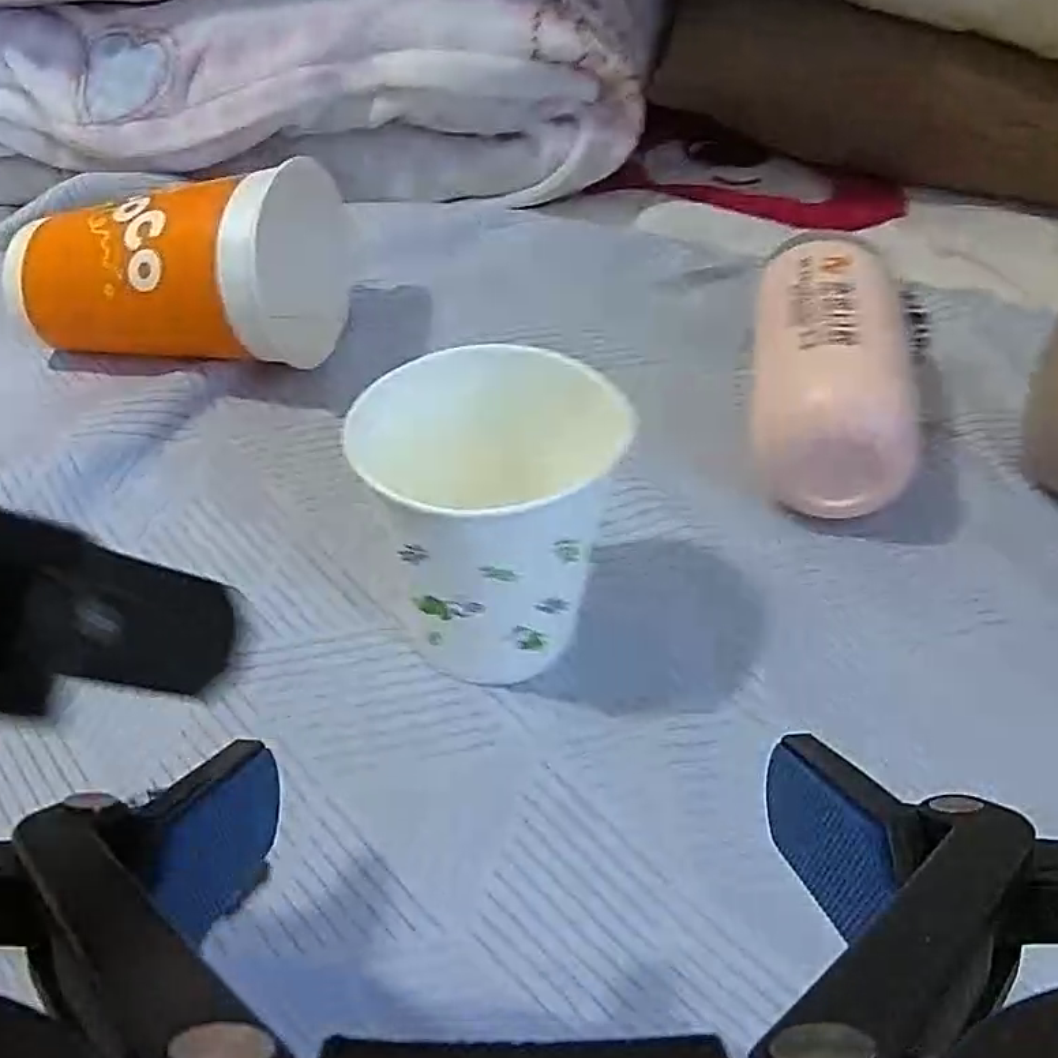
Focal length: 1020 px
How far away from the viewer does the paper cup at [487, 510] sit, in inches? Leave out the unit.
9.4

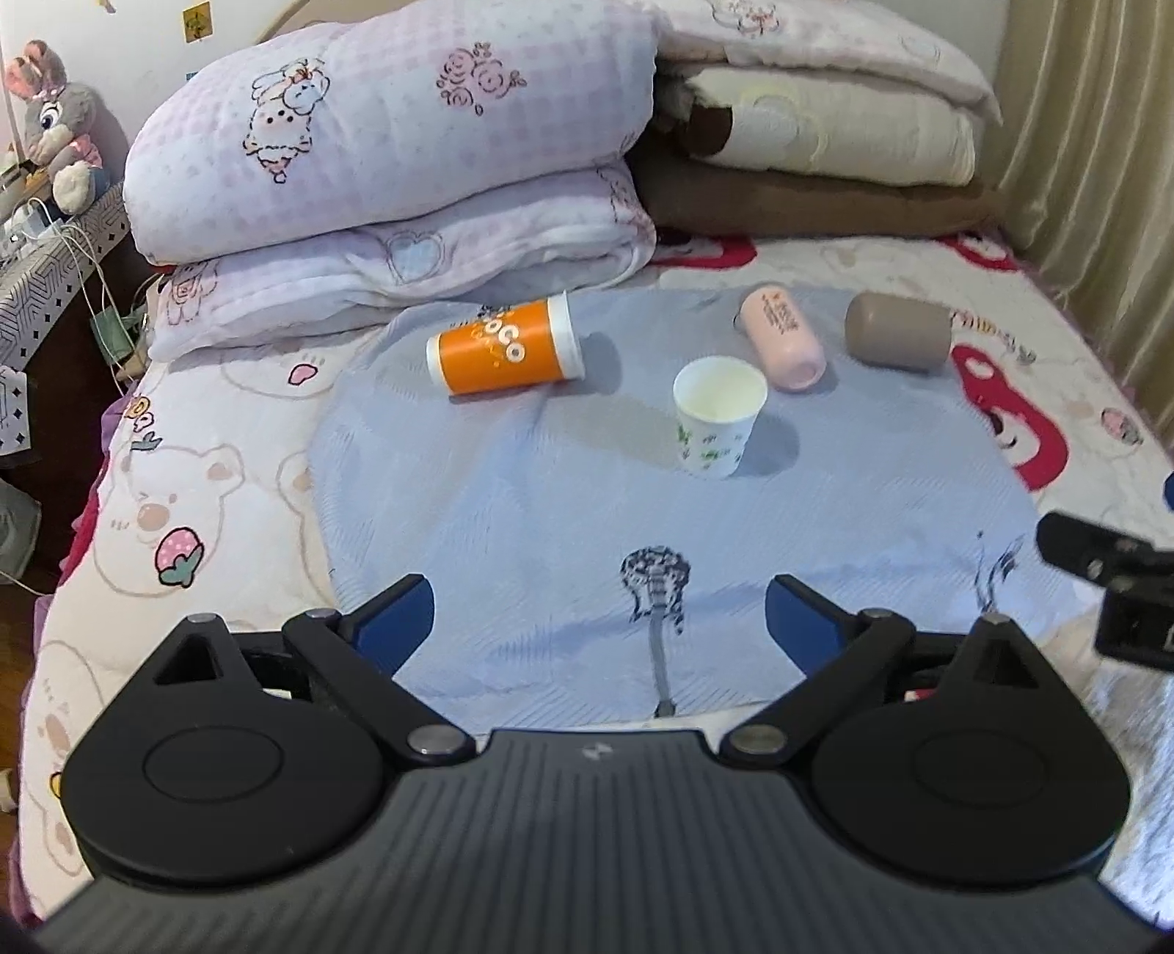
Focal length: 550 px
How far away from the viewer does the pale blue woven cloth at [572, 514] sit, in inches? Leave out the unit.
16.6

